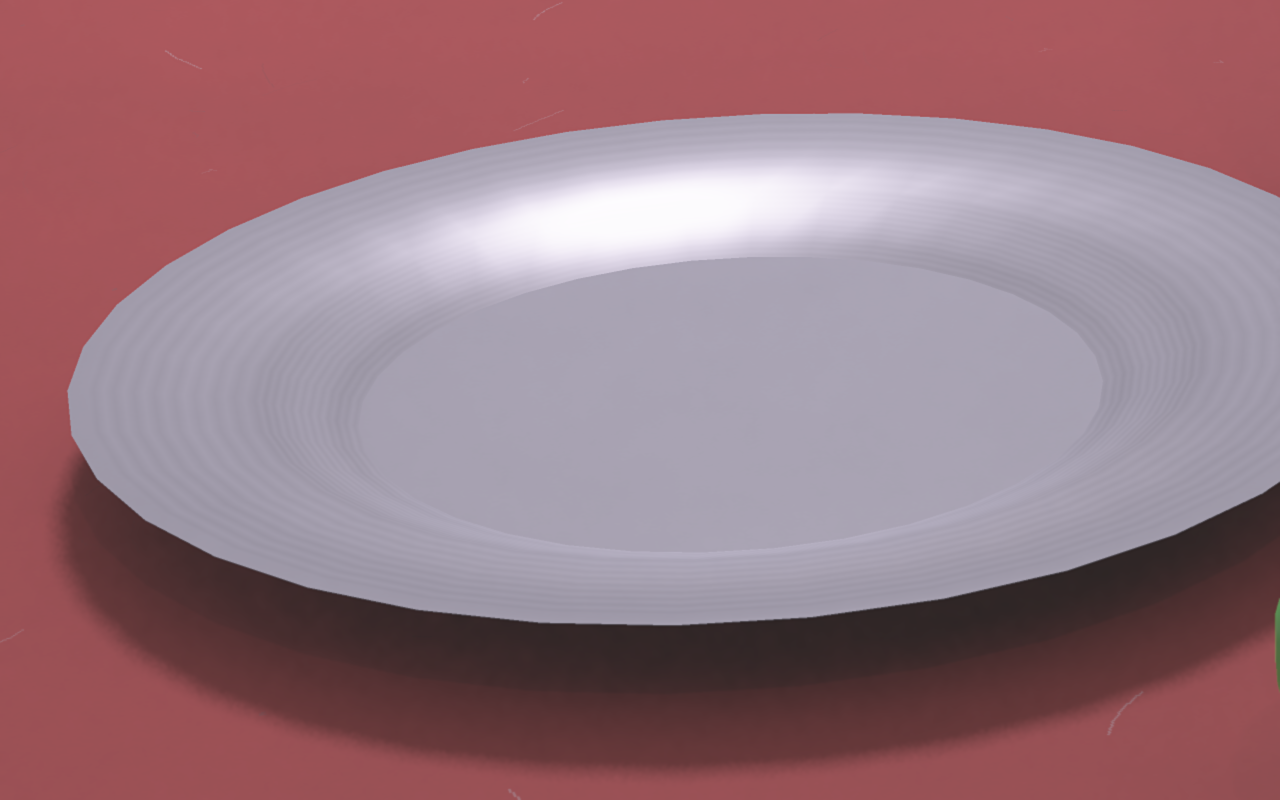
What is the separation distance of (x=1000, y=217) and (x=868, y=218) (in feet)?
0.076

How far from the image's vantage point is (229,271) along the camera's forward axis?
0.602 m

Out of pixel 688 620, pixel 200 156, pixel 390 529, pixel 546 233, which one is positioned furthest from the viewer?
pixel 200 156

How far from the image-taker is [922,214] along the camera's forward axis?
618 mm

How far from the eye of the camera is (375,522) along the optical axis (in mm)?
515

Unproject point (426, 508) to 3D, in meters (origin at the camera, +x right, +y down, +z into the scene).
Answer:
(-0.031, 0.016, 0.532)

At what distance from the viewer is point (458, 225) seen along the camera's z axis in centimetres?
62.2

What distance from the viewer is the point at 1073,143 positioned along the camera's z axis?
628 mm

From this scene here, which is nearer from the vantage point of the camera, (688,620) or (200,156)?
(688,620)

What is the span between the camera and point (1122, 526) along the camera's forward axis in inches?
19.31

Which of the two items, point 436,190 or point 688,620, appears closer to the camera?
point 688,620

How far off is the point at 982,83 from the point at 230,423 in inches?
8.29

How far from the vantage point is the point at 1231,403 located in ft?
1.742

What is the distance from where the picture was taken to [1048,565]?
0.479 metres

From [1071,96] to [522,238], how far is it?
130 millimetres

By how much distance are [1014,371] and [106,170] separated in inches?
8.11

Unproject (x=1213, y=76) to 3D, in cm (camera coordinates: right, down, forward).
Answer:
(10.9, -6.1, 70.0)
